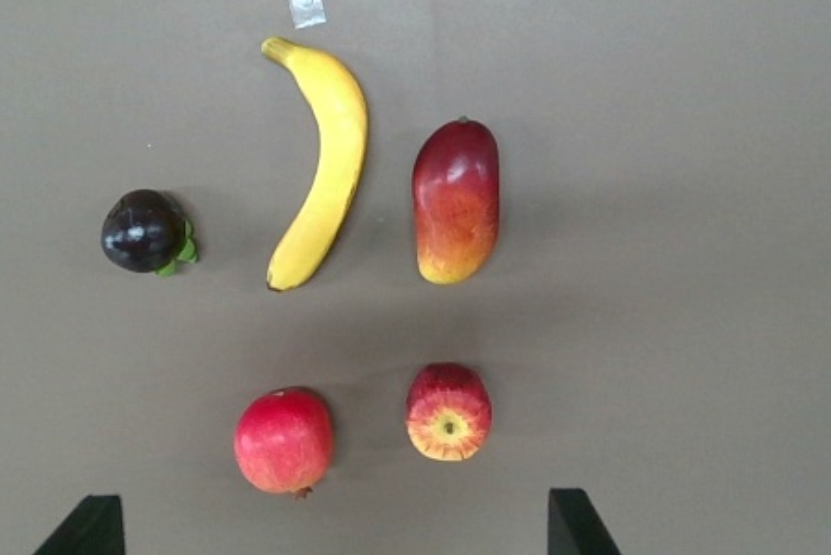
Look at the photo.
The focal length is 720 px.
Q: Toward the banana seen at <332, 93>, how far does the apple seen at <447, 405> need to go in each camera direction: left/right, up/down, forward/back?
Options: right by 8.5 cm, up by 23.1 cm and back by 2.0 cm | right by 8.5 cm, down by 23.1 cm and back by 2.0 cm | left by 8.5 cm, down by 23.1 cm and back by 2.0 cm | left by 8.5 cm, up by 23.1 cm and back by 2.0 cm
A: left by 8.5 cm, up by 23.1 cm and back by 2.0 cm
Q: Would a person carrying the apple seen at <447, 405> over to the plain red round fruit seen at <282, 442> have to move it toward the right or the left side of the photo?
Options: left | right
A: left
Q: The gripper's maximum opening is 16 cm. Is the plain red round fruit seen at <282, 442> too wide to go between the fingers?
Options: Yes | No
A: No
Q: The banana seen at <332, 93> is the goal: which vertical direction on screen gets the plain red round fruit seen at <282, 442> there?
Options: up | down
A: up
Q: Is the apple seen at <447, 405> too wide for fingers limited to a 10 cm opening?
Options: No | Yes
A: No
